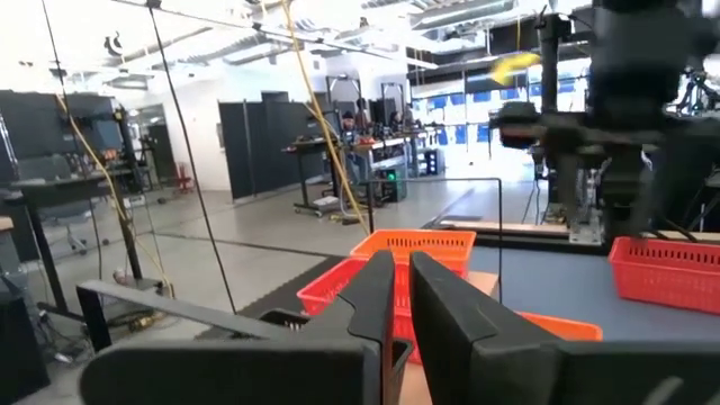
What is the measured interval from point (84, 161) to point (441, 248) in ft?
8.591

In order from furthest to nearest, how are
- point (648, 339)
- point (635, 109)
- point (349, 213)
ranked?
point (349, 213) → point (648, 339) → point (635, 109)

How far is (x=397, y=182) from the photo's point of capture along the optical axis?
13.622ft

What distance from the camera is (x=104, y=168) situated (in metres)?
2.268

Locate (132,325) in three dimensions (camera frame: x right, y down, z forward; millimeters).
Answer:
(-1440, 745, 2251)

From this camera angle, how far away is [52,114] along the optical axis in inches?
86.03

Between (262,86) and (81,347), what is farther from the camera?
(262,86)

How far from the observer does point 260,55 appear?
4824 millimetres

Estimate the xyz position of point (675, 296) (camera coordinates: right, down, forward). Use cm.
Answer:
(39.2, 11.3, 45.2)

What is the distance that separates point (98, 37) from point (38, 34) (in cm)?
75.5

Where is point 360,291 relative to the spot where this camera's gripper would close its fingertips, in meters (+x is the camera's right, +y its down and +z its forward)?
(-0.011, -0.001, -0.033)

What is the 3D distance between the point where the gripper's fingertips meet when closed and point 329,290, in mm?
328

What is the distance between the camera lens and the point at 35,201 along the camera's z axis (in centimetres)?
205.9

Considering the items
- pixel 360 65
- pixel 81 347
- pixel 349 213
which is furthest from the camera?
pixel 360 65

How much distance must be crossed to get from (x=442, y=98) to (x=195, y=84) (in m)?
3.300

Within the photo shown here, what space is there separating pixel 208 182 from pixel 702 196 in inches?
207.54

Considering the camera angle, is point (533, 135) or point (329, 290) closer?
point (533, 135)

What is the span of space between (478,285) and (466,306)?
438mm

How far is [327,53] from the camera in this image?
4719 millimetres

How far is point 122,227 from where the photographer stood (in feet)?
8.256

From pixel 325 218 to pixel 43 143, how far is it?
251.5 centimetres

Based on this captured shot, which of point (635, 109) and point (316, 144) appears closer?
point (635, 109)

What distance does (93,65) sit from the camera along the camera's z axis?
4.235 metres

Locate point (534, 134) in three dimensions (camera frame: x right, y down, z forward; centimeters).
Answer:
(13.6, -5.7, 28.6)

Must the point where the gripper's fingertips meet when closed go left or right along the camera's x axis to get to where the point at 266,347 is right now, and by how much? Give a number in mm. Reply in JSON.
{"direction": "left", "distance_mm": 20}

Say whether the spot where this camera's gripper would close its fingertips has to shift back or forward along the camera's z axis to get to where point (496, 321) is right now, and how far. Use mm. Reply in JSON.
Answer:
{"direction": "back", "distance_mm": 46}

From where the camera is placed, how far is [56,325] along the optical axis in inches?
90.14
